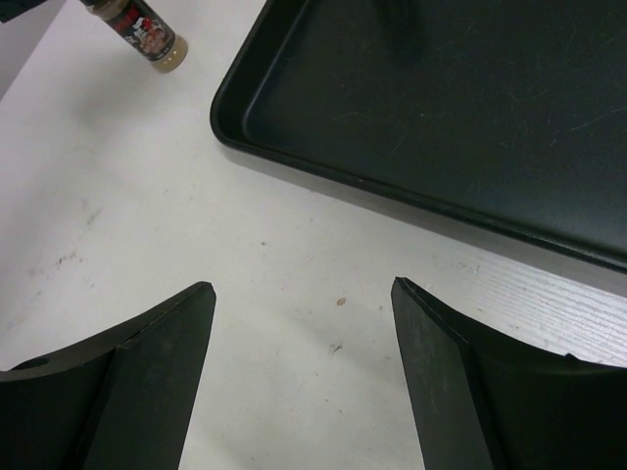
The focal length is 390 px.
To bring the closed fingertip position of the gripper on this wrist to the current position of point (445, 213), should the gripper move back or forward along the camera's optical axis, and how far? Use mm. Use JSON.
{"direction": "forward", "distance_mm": 56}

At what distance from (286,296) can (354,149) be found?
10.7 cm

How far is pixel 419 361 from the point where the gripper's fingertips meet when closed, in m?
0.055

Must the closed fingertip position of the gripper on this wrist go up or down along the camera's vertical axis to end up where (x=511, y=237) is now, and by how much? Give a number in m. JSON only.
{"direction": "up", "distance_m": 0.020}

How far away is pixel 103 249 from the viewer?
1.072 ft

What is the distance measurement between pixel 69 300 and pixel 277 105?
0.240 meters

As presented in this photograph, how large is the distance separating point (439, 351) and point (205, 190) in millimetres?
247

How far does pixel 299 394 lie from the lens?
22.6cm

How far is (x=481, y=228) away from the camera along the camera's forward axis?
0.703 feet

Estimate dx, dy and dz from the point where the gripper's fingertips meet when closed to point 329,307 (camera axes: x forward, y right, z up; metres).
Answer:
(0.085, 0.014, -0.023)

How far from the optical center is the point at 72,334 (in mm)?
311

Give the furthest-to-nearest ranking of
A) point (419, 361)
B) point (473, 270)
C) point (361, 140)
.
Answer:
point (361, 140), point (473, 270), point (419, 361)

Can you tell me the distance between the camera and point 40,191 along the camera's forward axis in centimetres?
38.9

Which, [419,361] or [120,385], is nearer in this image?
[120,385]

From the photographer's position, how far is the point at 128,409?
0.269ft

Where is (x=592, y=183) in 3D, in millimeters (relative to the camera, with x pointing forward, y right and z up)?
(198, 144, 29)

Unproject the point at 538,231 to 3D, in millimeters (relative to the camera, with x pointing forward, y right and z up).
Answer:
(199, 116, 4)

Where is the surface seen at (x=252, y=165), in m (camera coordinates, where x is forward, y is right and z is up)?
(0.291, -0.047, 0.055)

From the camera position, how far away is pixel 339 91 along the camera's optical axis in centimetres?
27.9

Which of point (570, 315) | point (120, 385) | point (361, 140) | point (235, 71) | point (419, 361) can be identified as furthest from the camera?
point (235, 71)

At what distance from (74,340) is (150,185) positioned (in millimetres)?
140

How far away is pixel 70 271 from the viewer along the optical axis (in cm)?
33.5

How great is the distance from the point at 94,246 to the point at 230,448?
8.32 inches

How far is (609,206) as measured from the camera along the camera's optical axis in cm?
19.2

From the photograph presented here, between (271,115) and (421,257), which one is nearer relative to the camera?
(421,257)

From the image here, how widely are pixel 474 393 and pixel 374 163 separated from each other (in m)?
0.194
